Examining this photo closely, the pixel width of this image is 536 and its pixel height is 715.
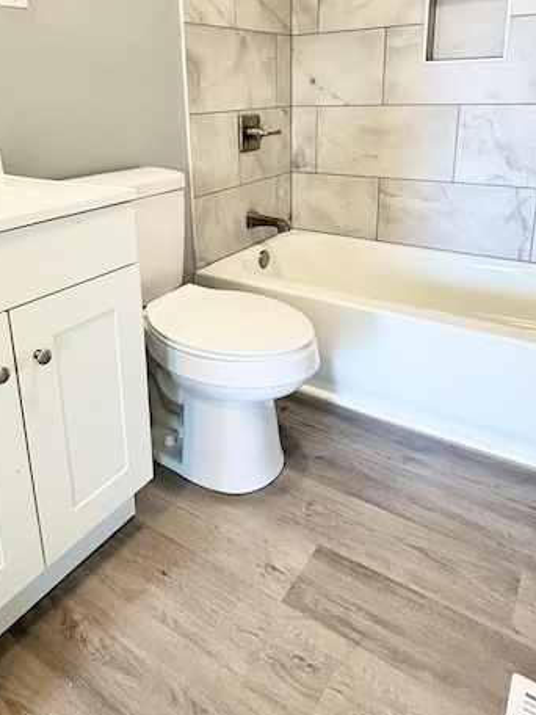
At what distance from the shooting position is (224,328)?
58.2 inches

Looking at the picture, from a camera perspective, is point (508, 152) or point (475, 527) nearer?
point (475, 527)

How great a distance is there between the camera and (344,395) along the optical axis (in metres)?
2.01

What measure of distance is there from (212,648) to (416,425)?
37.4 inches

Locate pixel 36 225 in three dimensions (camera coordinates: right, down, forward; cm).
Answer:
(-42, -25, 95)

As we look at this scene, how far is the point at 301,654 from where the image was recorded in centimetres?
127

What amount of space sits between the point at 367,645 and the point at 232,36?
1.92 metres

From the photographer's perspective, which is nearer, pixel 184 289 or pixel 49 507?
pixel 49 507

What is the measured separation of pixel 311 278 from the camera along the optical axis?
244 centimetres

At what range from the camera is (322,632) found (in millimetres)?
1311

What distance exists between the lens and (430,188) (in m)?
2.16

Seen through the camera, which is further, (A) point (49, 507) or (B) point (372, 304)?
(B) point (372, 304)

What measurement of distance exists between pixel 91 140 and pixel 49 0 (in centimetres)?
39

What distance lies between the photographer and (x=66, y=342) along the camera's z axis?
110cm

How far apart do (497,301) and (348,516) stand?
1.05 m

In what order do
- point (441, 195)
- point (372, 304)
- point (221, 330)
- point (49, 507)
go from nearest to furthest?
1. point (49, 507)
2. point (221, 330)
3. point (372, 304)
4. point (441, 195)

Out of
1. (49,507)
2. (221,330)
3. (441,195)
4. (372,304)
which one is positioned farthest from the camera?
(441,195)

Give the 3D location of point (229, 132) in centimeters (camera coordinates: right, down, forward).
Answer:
(-15, -89, 199)

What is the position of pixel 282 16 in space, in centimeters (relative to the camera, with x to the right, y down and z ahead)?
(7, -147, 211)

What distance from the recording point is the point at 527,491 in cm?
168

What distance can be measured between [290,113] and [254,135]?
0.37 m

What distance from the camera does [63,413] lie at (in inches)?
44.9

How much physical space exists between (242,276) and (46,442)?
3.41 ft
